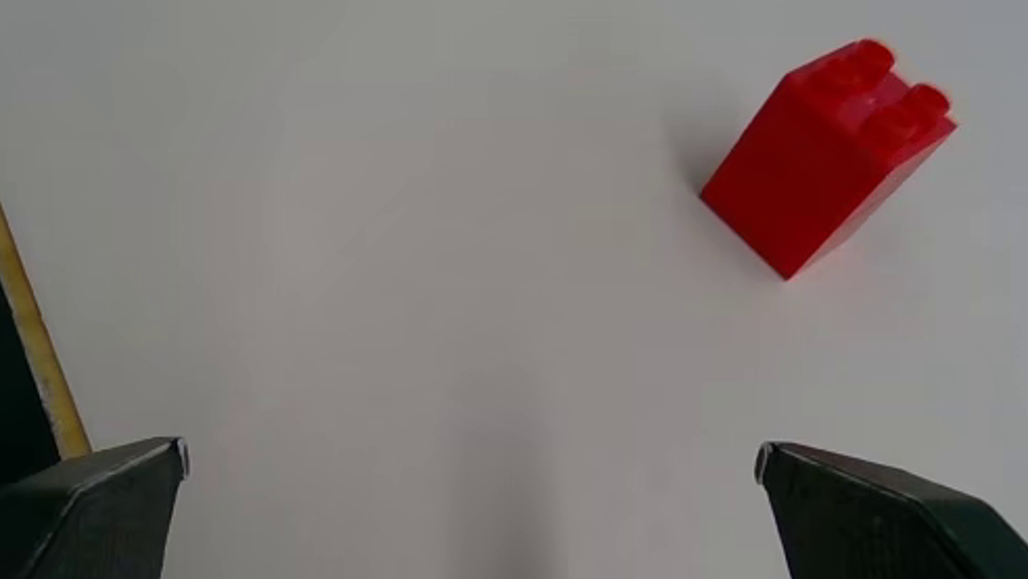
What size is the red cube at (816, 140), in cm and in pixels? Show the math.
Actual size ≈ 3.2 cm
Edges: (771, 95), (879, 203)
Size in pixels = sqrt((879 - 771)^2 + (203 - 95)^2) = 153 px
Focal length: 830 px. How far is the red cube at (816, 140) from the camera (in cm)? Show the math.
Depth = focal length * actual size / size in pixels = 830 * 3.2 / 153 = 17.4 cm
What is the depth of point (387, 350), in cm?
16.2
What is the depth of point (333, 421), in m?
0.153
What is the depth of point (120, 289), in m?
0.163
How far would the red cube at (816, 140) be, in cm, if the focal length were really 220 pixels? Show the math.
Depth = focal length * actual size / size in pixels = 220 * 3.2 / 153 = 4.6 cm
